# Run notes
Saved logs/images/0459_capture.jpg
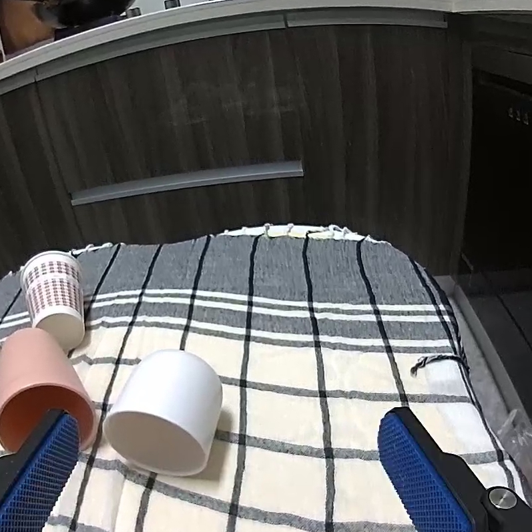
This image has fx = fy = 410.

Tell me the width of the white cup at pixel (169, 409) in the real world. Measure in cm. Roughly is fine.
approximately 6 cm
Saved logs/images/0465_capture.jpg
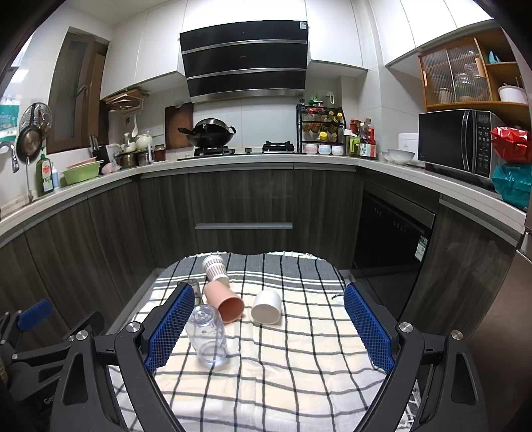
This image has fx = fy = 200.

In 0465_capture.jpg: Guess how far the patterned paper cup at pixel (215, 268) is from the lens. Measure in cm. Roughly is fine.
approximately 58 cm
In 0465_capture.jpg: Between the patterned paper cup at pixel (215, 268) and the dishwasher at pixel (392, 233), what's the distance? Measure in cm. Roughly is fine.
approximately 73 cm
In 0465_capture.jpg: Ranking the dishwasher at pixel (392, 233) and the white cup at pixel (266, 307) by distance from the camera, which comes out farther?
the dishwasher
